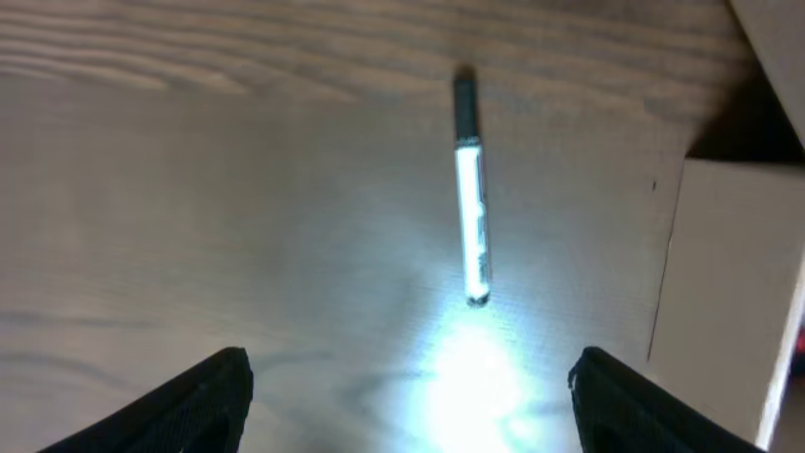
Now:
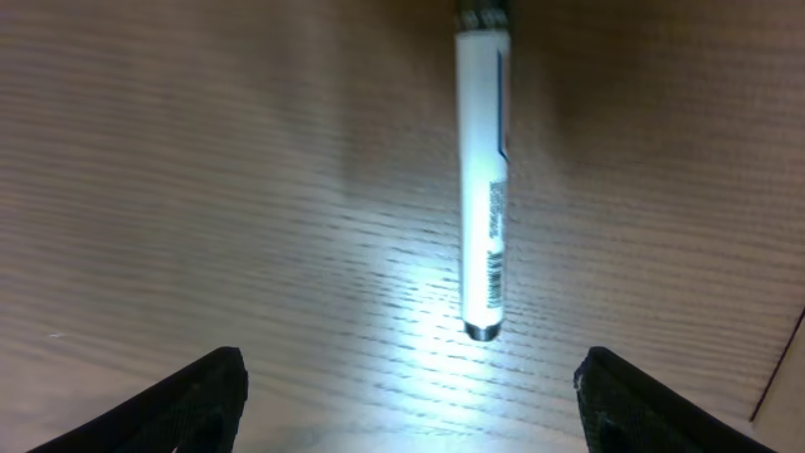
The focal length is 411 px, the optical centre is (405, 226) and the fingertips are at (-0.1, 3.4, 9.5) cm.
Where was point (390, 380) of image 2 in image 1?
[419, 340]
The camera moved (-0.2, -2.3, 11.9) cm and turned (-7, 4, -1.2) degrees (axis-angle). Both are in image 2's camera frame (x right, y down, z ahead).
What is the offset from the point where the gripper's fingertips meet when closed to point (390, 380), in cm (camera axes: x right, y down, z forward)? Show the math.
In image 1: (419, 340)
Lens distortion: small
Without the rotation = (419, 340) rotated by (7, -4, 1.2) degrees = (388, 287)
Disparity in y = 287 - 380 = -93 px
Pixels from centre = 287 - 226 = 61 px
Depth = (focal length * move down - pixels from centre * move ahead) / disparity = (411 * (-2.3) - 61 * 11.9) / (-93) = (-945.3 - 725.9) / (-93) = -1671.2 / (-93) = 18.0 cm
Right of the camera = (x - centre x) * depth / focal length = (390 - 405) * 18.0 / 411 = -0.7 cm
Down from the camera = (y - centre y) * depth / focal length = (380 - 226) * 18.0 / 411 = 6.7 cm
Offset = (right, down, depth) - fingertips = (-0.7, 6.7, 18.0) - (-0.1, 3.4, 9.5) = (-0.6, 3.3, 8.5) cm
Between the fingers? no
